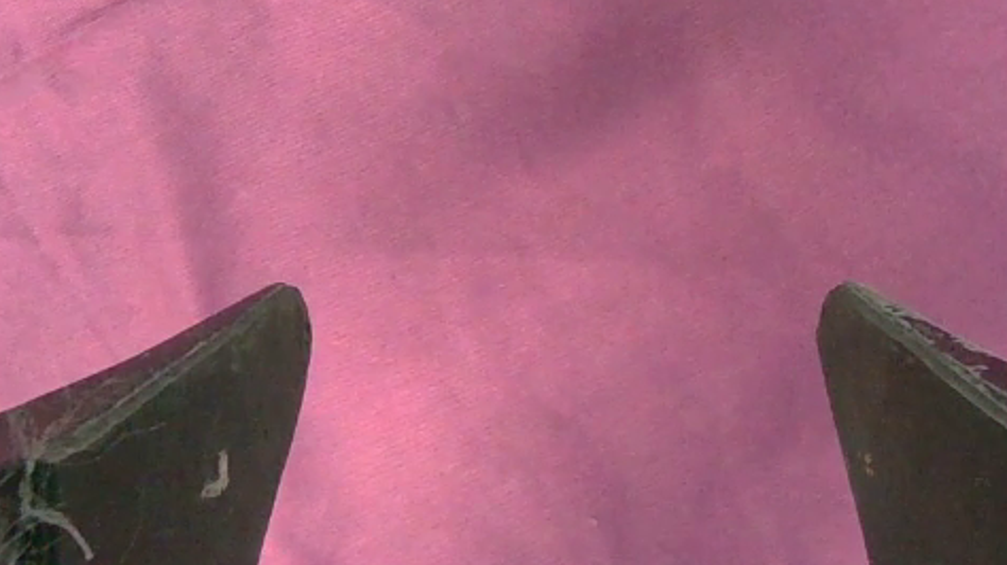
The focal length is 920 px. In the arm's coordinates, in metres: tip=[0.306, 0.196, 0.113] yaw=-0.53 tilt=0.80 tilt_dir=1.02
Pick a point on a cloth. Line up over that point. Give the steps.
Cloth: at (561, 9)
Going straight down, the gripper lands at: (559, 228)
Gap right in the image ≈ 0.001 m
Gap up in the image ≈ 0.060 m
Image right, in the arm's axes = (cos(yaw), sin(yaw)) = (cos(-0.53), sin(-0.53)) = (0.863, -0.506)
Image up, in the arm's axes = (-sin(yaw), cos(yaw)) = (0.506, 0.863)
Move = gap right × image right + gap up × image up = 0.001 × (0.863, -0.506) + 0.060 × (0.506, 0.863) = (0.031, 0.051) m
Target = tip + move = (0.306, 0.196) + (0.031, 0.051) = (0.337, 0.247) m
Length of the move = √(0.031² + 0.051²) = 0.060 m
Lined up before the move (within 0.02 m)? 0.060 ≥ 0.02, so no
